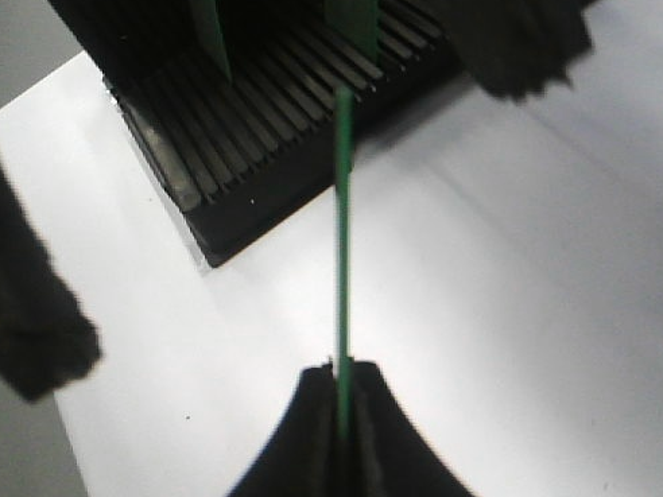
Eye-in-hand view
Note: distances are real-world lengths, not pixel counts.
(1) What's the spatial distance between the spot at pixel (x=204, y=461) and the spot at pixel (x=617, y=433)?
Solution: 17cm.
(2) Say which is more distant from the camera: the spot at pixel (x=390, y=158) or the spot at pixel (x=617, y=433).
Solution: The spot at pixel (x=390, y=158).
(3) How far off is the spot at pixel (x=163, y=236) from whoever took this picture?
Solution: 38cm.
